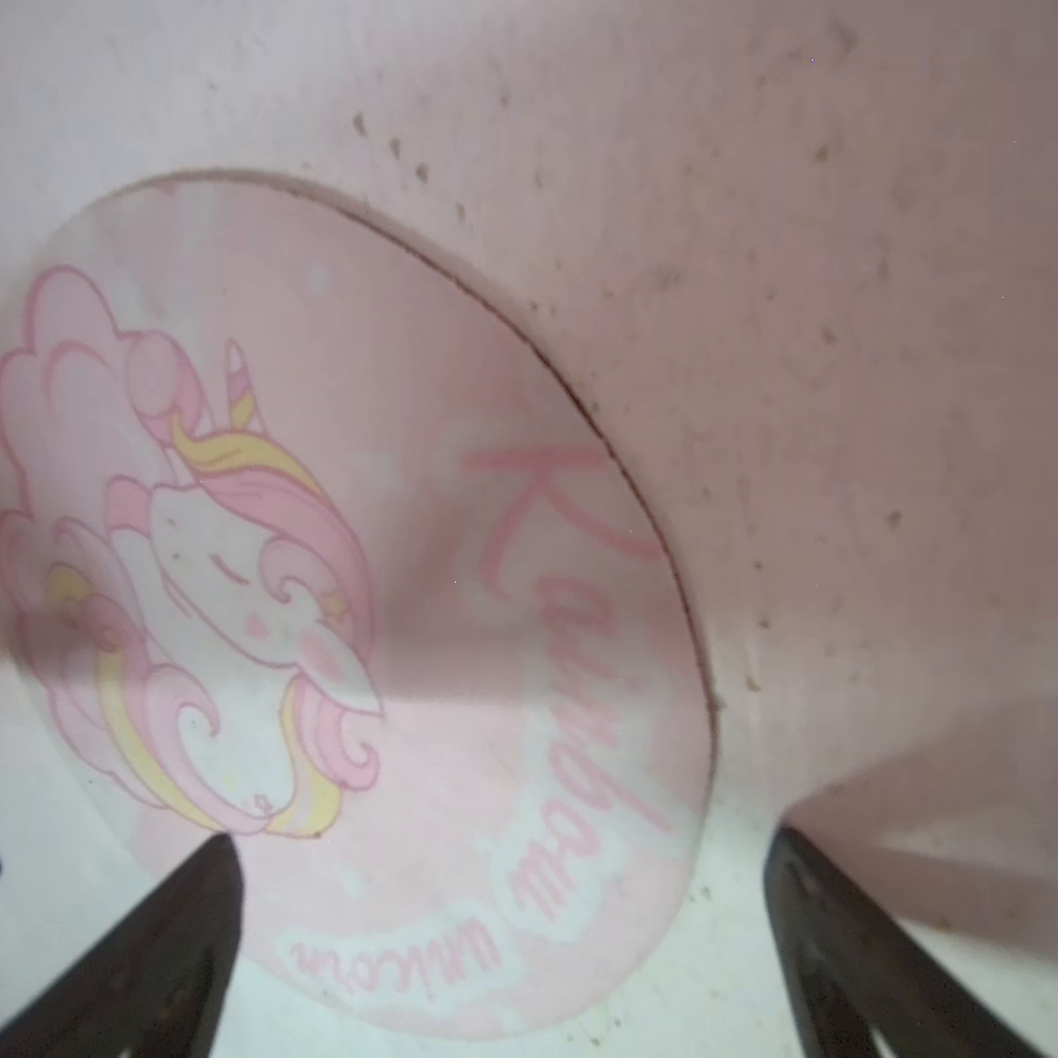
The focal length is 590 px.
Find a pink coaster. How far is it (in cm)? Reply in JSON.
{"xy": [353, 633], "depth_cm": 11.7}
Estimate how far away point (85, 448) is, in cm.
12.9
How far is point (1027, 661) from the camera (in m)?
0.074
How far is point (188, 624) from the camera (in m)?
0.135
